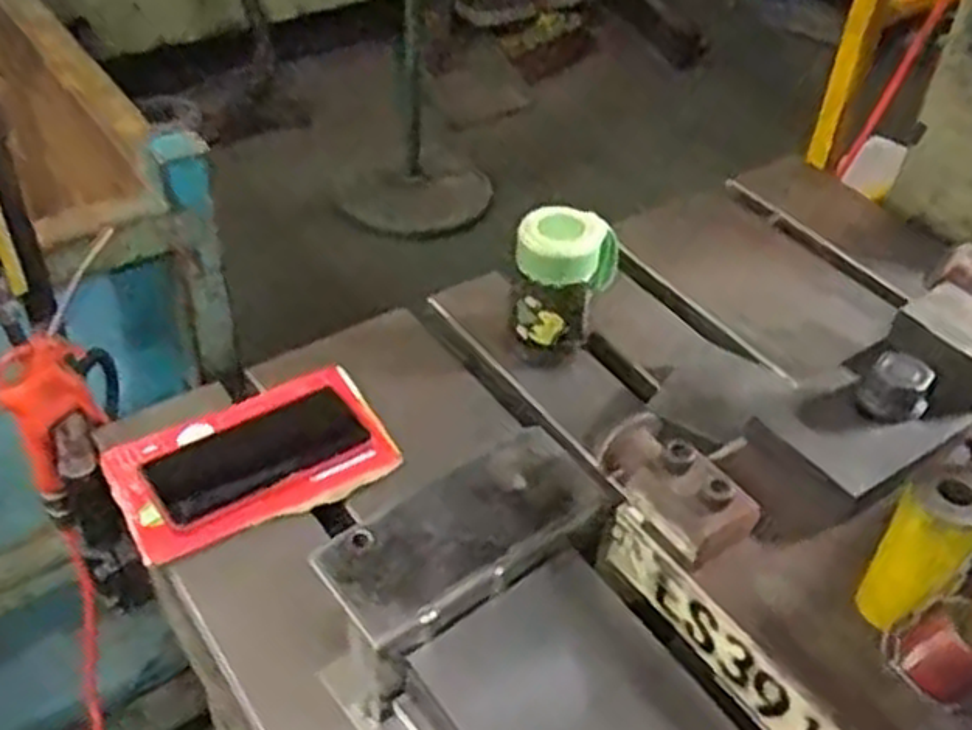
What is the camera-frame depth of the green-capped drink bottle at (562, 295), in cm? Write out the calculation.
Edges: (567, 205), (557, 364)
Physical size parallel to the image plane ≈ 13.0 cm
Size in pixels = √((567 - 557)² + (364 - 205)²) = 159 px
Focal length ≈ 1020 px
Depth = focal length · physical size / size in pixels = 1020 · 13.0 / 159 = 83.4 cm
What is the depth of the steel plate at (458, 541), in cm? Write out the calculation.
Edges: (346, 613), (575, 462)
Physical size parallel to the image plane ≈ 15.6 cm
Size in pixels = √((575 - 346)² + (613 - 462)²) = 274 px
Depth = focal length · physical size / size in pixels = 1020 · 15.6 / 274 = 58.1 cm
